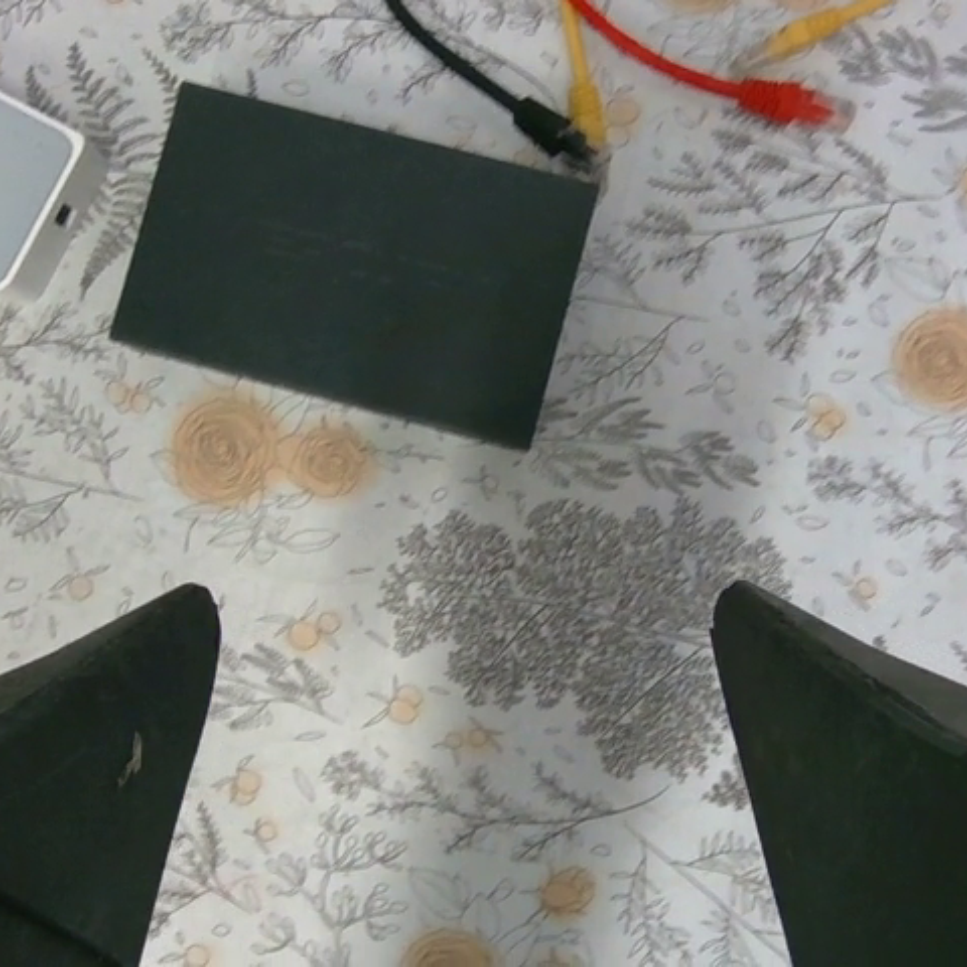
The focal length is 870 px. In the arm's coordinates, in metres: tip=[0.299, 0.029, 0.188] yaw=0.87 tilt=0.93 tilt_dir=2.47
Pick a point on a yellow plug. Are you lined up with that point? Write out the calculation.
Yellow plug: at (583, 91)
Spot straight below the gripper: (487, 567)
Error right in the image ≈ 0.038 m
Error up in the image ≈ 0.180 m
Image right, in the arm's axes = (cos(yaw), sin(yaw)) = (cos(0.87), sin(0.87)) = (0.645, 0.764)
Image up, in the arm's axes = (-sin(yaw), cos(yaw)) = (-0.764, 0.645)
Move = error right × image right + error up × image up = 0.038 × (0.645, 0.764) + 0.180 × (-0.764, 0.645) = (-0.113, 0.145) m
Goal = tip + move = (0.299, 0.029) + (-0.113, 0.145) = (0.186, 0.174) m
Distance to move = √((-0.113)² + 0.145²) = 0.184 m
Lined up (within 0.02 m)? 0.184 ≥ 0.02, so no
